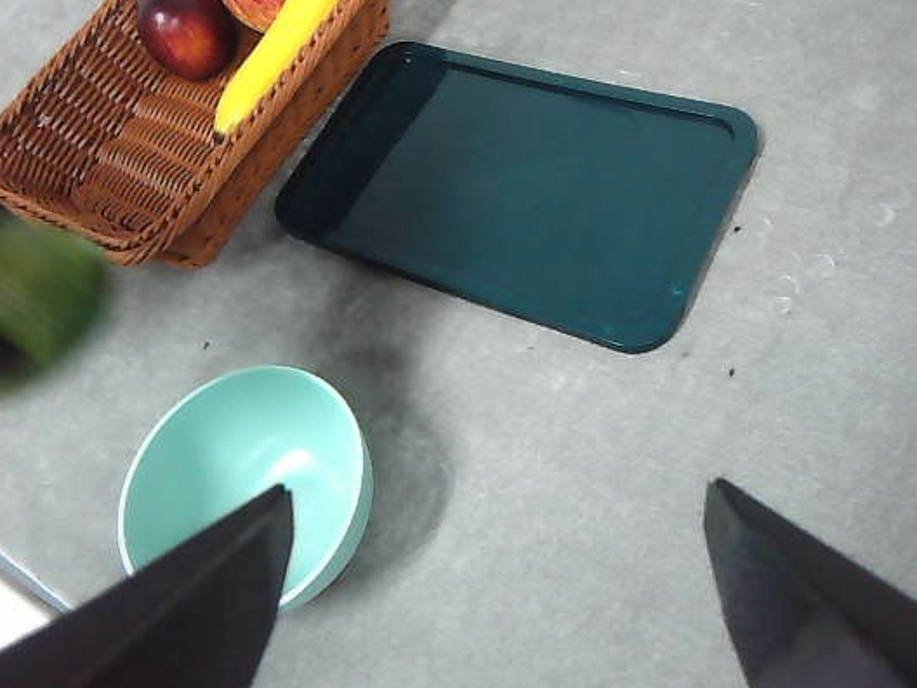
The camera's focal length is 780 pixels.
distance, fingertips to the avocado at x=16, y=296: 17.6 centimeters
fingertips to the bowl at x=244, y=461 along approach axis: 26.0 centimeters
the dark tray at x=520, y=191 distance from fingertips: 35.7 centimeters
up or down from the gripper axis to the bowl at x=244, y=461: down
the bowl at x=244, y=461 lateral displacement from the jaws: left: 13.7 centimeters
